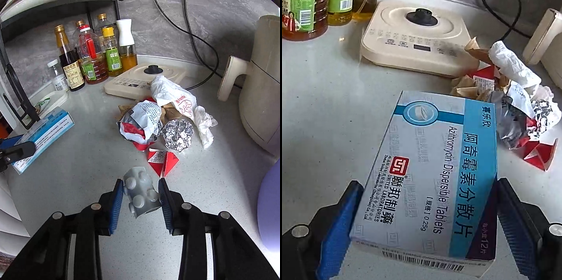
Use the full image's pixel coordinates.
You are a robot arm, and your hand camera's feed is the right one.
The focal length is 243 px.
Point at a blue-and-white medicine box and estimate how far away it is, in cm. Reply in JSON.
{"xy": [428, 185], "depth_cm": 11.1}
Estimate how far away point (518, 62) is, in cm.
26.6
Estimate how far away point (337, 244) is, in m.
0.080
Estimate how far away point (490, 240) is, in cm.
9.3
